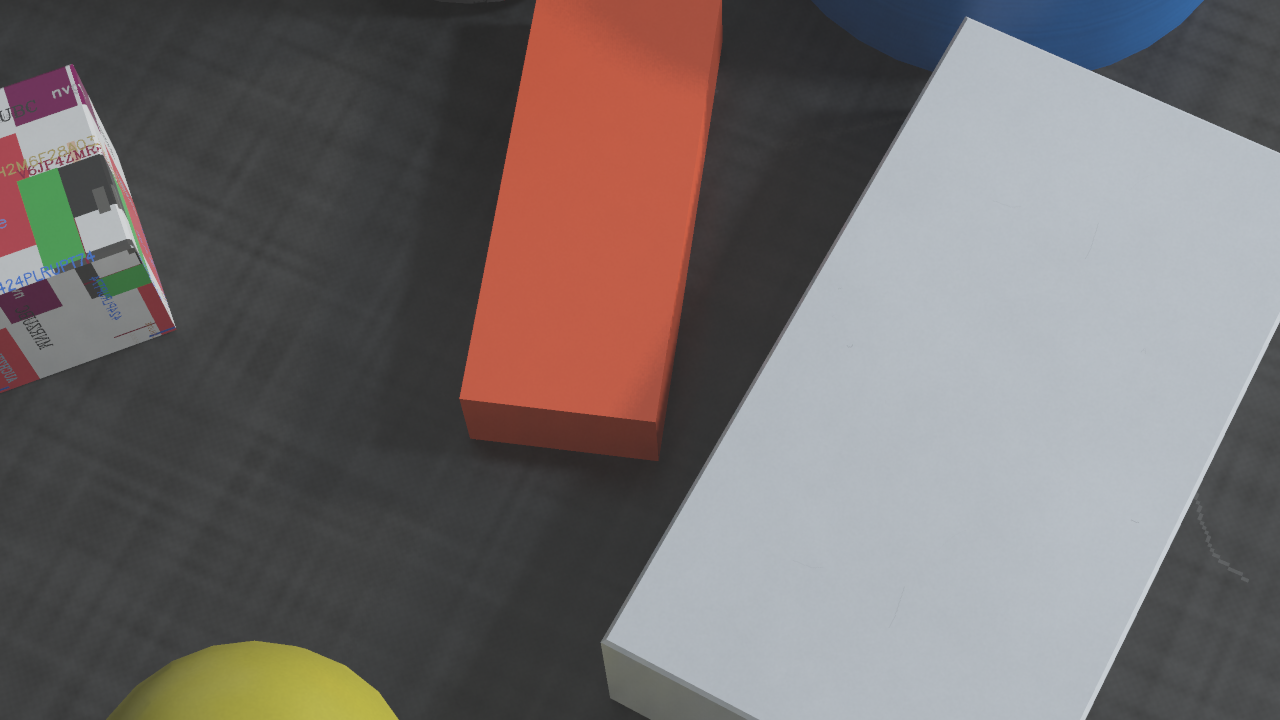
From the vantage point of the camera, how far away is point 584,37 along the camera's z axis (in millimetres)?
491

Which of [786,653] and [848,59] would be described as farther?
[848,59]

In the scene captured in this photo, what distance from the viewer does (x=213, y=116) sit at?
1.673 ft

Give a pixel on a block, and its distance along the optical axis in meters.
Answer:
[594,227], 0.471 meters

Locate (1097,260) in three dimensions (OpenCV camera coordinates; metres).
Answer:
(0.089, -0.019, 0.445)

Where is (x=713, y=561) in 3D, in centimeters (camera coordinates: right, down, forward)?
(1.4, 3.7, 42.2)

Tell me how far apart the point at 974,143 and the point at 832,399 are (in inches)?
2.48

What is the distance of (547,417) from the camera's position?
459mm

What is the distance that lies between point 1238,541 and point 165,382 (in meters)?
0.224

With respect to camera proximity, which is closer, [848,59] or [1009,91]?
[1009,91]

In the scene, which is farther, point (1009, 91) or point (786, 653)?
point (1009, 91)

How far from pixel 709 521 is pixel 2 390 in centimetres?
15.9

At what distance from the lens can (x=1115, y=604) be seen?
416mm

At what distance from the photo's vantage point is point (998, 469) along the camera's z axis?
0.428 metres

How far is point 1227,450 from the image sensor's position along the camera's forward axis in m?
0.468

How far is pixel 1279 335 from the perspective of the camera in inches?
18.83

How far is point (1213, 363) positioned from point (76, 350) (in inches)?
9.09

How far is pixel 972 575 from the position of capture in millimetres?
419
